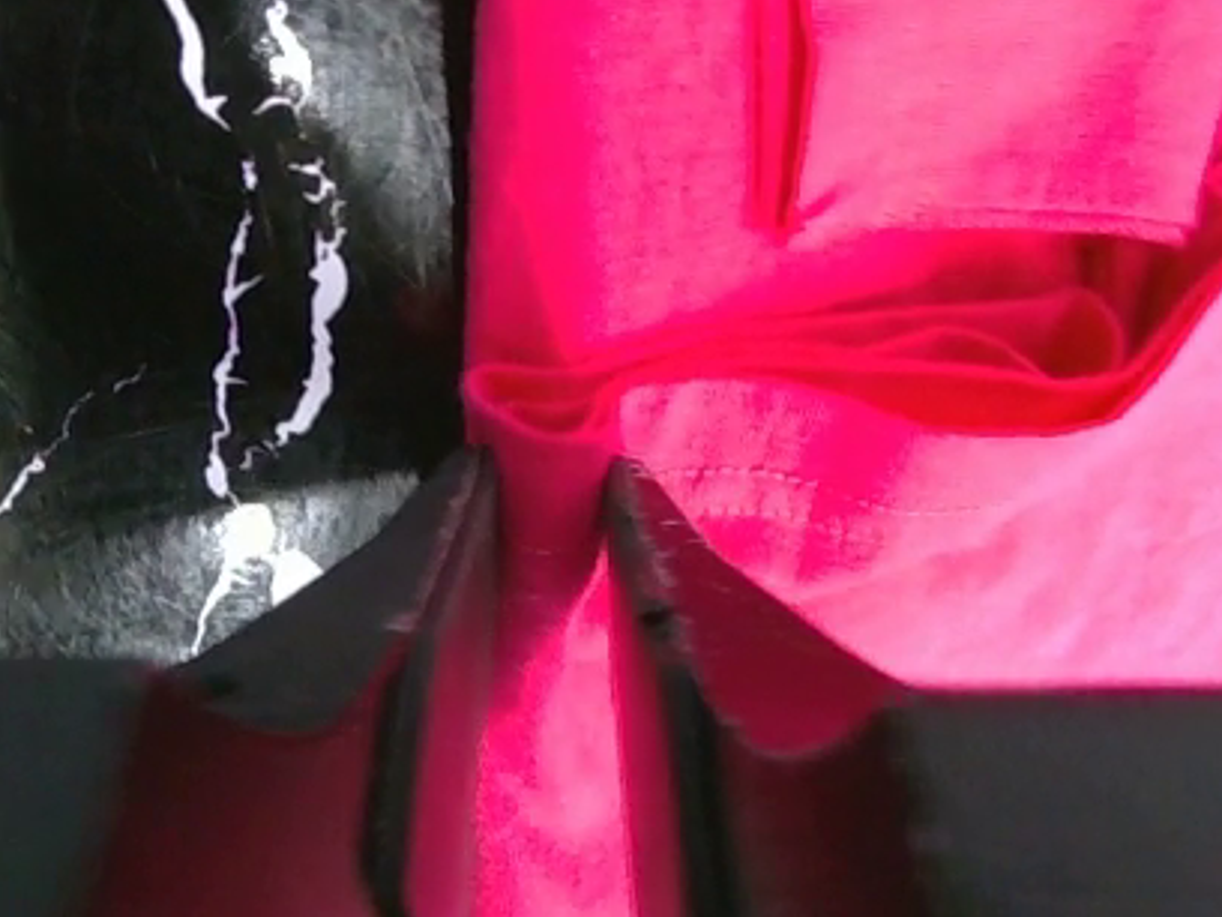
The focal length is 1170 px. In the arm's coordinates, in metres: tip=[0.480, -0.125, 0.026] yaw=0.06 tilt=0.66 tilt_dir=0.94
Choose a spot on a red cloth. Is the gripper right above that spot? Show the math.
Red cloth: pixel (995, 130)
Going straight down, the gripper lands at: (549, 486)
Error right in the picture ≈ 0.060 m
Error up in the picture ≈ 0.042 m
Picture right, in the arm's axes = (cos(yaw), sin(yaw)) = (cos(0.06), sin(0.06)) = (0.998, 0.060)
Picture up, in the arm's axes = (-sin(yaw), cos(yaw)) = (-0.060, 0.998)
Move = error right * picture right + error up * picture up = 0.060 * (0.998, 0.060) + 0.042 * (-0.060, 0.998) = (0.057, 0.046) m
Goal = tip + move = (0.480, -0.125) + (0.057, 0.046) = (0.537, -0.079) m
Distance to move = sqrt(0.057^2 + 0.046^2) = 0.073 m
Lined up (within 0.02 m)? 0.073 >= 0.02, so no
